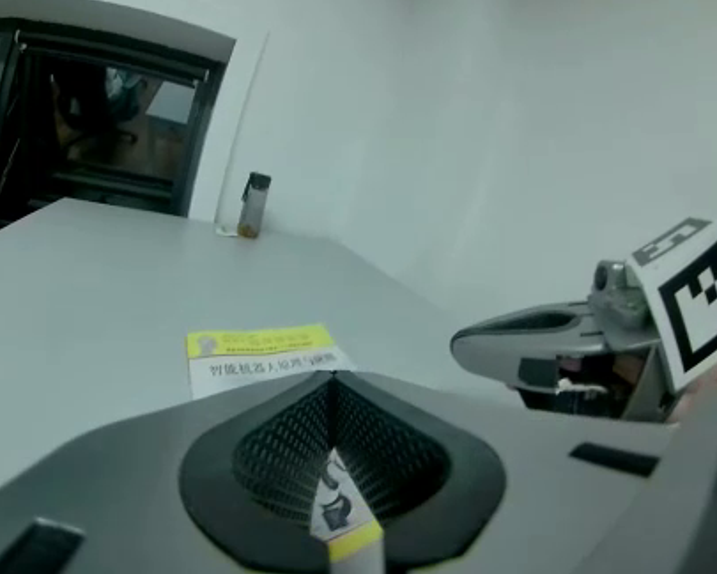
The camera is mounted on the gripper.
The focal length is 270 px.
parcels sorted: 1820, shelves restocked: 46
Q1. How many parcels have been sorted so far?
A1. 1820 parcels

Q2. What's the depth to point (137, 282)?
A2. Around 13.4 in.

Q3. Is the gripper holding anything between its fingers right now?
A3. No, the fingers look closed on nothing

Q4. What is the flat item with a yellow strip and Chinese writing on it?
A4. A book

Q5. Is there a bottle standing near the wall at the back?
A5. Yes, there is

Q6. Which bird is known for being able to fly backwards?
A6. The hummingbird

